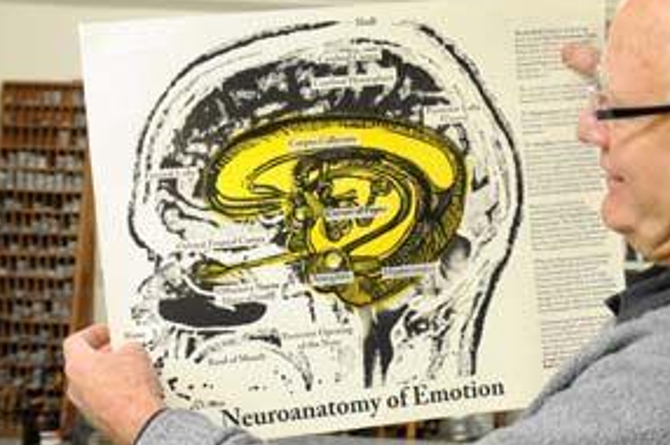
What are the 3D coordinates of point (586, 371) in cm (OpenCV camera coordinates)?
(18, 11, 92)

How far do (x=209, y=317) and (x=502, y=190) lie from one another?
1.18ft

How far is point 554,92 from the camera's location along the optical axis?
146cm

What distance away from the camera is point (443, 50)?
1.47 metres

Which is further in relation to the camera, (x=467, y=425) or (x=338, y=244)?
(x=467, y=425)

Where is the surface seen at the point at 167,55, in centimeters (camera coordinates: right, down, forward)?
(-18, -18, 142)

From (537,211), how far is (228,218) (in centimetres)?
35

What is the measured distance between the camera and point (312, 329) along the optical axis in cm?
141

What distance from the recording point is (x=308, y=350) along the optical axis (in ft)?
4.61

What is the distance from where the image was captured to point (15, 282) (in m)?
3.63

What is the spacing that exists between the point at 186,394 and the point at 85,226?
2319mm

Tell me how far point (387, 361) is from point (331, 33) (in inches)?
14.6

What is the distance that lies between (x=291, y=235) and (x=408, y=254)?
0.13 metres

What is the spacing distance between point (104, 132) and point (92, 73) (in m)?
0.06

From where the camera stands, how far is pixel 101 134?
1.40 metres

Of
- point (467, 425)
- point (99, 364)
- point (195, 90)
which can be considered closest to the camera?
point (99, 364)

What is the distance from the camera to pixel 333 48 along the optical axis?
1.46 m

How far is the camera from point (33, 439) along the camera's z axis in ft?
10.7

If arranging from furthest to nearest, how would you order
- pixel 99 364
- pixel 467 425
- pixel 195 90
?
pixel 467 425
pixel 195 90
pixel 99 364

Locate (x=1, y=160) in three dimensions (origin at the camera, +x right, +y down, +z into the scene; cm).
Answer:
(-94, -17, 370)

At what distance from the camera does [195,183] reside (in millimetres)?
1422

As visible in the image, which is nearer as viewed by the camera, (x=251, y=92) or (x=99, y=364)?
(x=99, y=364)

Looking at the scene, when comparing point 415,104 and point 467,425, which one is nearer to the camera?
point 415,104
